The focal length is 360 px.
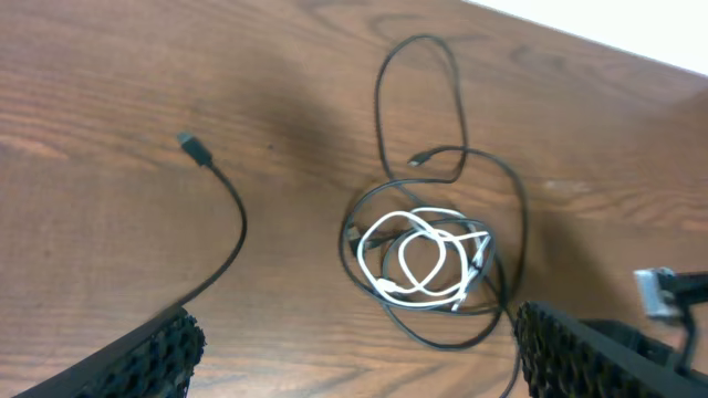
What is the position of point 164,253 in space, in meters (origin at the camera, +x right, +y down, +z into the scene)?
(-0.171, 0.048, 0.317)

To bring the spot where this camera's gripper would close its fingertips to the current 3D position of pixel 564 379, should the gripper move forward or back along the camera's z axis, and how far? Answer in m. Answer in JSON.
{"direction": "back", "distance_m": 0.022}

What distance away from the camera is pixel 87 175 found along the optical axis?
12.46 inches

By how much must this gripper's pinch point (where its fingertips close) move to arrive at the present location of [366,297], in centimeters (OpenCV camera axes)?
(1.1, 6.7, 27.0)

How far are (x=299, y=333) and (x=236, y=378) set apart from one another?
6.4cm

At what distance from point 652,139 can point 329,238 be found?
1.988ft

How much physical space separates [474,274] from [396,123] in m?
0.203

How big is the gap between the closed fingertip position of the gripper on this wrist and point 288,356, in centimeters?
26.1

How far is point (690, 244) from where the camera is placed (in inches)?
21.95

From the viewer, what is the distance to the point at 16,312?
272mm

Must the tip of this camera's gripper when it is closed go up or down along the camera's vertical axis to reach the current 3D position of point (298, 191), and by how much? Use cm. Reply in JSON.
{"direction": "up", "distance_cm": 4.2}

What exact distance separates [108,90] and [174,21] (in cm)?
10.8

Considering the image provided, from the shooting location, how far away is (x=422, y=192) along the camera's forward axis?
426 millimetres

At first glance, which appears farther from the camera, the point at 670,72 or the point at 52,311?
the point at 670,72

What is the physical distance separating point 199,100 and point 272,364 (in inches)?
10.67

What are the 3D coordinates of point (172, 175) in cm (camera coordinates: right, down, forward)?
(-17.6, -2.3, 34.0)

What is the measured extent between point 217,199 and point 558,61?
582mm

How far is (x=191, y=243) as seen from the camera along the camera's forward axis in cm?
32.7

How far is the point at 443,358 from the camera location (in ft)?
1.216

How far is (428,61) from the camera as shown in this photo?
49.7cm

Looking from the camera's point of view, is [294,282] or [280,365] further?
[294,282]

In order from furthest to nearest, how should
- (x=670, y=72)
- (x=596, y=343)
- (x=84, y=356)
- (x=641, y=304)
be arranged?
1. (x=670, y=72)
2. (x=641, y=304)
3. (x=84, y=356)
4. (x=596, y=343)

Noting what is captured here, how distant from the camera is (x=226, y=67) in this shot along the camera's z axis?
394 millimetres

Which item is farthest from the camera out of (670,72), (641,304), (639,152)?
(670,72)

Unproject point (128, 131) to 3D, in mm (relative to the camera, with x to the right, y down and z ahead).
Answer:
(-218, -65, 340)

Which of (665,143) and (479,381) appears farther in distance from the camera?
(665,143)

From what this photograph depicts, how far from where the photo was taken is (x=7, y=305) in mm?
272
